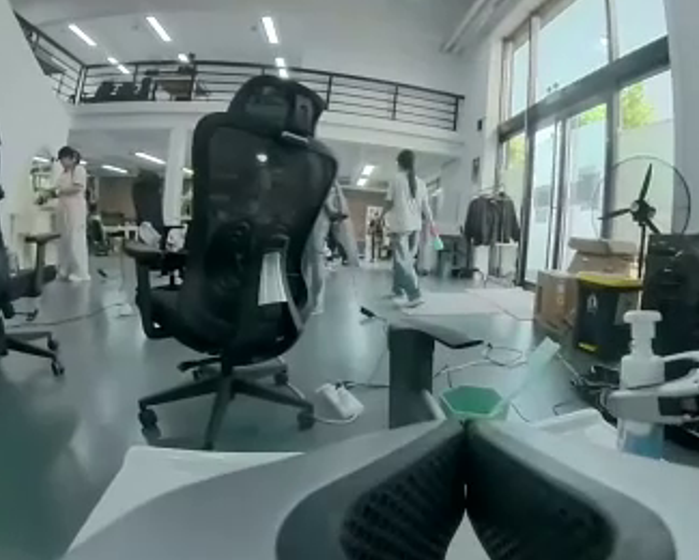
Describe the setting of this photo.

It is a bright, open indoor workspace with a smooth grey floor, tall windows and an upper level with a railing.

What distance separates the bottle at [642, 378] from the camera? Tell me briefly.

Relative to the camera, the bottle at [642, 378] sits at a depth of 0.23 m.

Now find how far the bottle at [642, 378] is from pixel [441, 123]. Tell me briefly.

Pixel [441, 123] and the bottle at [642, 378] sit about 7.08 m from each other.

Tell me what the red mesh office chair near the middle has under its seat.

The mesh office chair is black rather than red, and it has a star-shaped base with casters under its seat.

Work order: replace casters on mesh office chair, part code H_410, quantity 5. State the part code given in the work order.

The part code is H_410.

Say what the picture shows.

Past the dark gripper jaws in the foreground, the picture shows an open workspace with office chairs, a pump bottle, cardboard boxes, a fan, a rack of dark clothes and a few people in the background.

